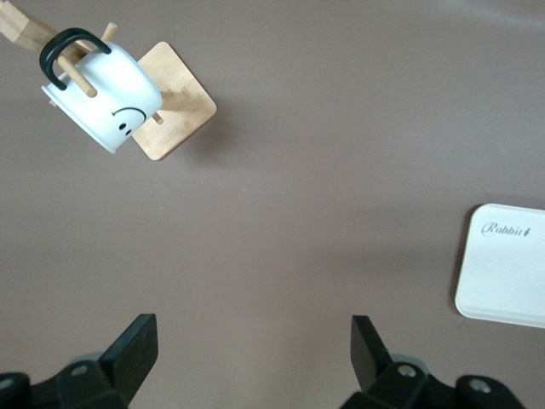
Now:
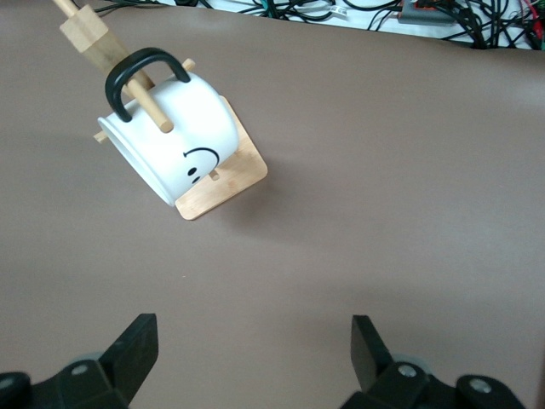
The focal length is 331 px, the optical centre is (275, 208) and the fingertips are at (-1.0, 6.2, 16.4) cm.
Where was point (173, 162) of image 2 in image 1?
[104, 120]
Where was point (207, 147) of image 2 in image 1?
[131, 106]
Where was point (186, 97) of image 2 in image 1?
[109, 65]
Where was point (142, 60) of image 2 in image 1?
[66, 40]
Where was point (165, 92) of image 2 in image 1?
[92, 62]
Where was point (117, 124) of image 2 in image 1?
[56, 92]
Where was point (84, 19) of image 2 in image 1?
[8, 13]
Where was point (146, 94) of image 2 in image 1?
[72, 67]
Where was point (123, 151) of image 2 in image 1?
[66, 113]
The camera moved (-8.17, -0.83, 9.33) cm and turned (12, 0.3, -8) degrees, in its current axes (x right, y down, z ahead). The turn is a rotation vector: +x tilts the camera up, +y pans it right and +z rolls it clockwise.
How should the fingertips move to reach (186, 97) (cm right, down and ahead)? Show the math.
In image 1: (109, 65)
Lens distortion: small
Without the rotation = (109, 65) rotated by (-12, -0.3, 8) degrees = (134, 121)
Parallax in x = 134 - 186 = -52 px
Pixels from centre = 134 - 275 = -141 px
Depth = (focal length * move right - pixels from centre * move ahead) / parallax = (331 * (-8.17) - (-141) * 9.33) / (-52) = (-2704.27 - (-1315.53)) / (-52) = -1388.74 / (-52) = 26.7 cm
Right of the camera = (x - centre x) * depth / focal length = (186 - 275) * 26.7 / 331 = -7.2 cm
Down from the camera = (y - centre y) * depth / focal length = (97 - 208) * 26.7 / 331 = -9.0 cm
From the fingertips = (right, down, depth) - fingertips = (-7.2, -9.0, 26.7) - (-1.0, 6.2, 16.4) = (-6.2, -15.2, 10.3) cm
Between the fingers? no
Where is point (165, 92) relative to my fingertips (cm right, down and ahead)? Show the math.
In image 1: (92, 62)
Lens distortion: small
Without the rotation = (92, 62) rotated by (-12, -0.3, 8) degrees = (119, 117)
Parallax in x = 119 - 165 = -46 px
Pixels from centre = 119 - 275 = -156 px
Depth = (focal length * move right - pixels from centre * move ahead) / parallax = (331 * (-8.17) - (-156) * 9.33) / (-46) = (-2704.27 - (-1455.48)) / (-46) = -1248.79 / (-46) = 27.1 cm
Right of the camera = (x - centre x) * depth / focal length = (165 - 275) * 27.1 / 331 = -9.0 cm
Down from the camera = (y - centre y) * depth / focal length = (92 - 208) * 27.1 / 331 = -9.5 cm
From the fingertips = (right, down, depth) - fingertips = (-9.0, -9.5, 27.1) - (-1.0, 6.2, 16.4) = (-8.0, -15.7, 10.7) cm
Between the fingers? no
